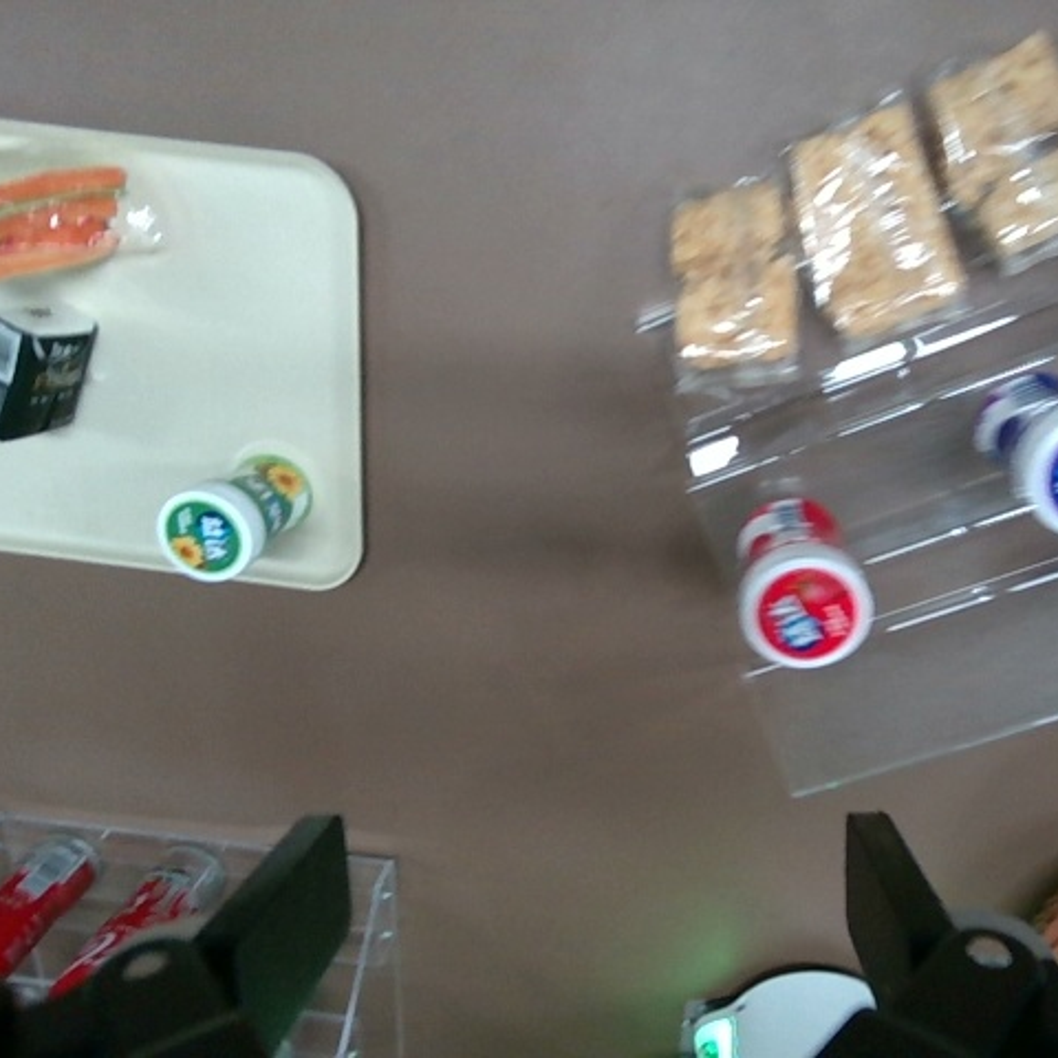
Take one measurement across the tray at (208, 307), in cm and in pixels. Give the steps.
True size ≈ 27.2 cm
Edges: (153, 137), (153, 569)
Size in pixels = 569 - 137 = 432 px
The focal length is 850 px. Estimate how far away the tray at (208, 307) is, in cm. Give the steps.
Distance = focal length × true size / size in pixels = 850 × 27.2 / 432 = 53.5 cm
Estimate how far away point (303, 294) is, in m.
0.503
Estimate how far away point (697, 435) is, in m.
0.518
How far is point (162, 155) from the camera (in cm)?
48.0
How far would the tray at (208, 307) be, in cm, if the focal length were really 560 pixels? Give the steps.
Distance = focal length × true size / size in pixels = 560 × 27.2 / 432 = 35.3 cm
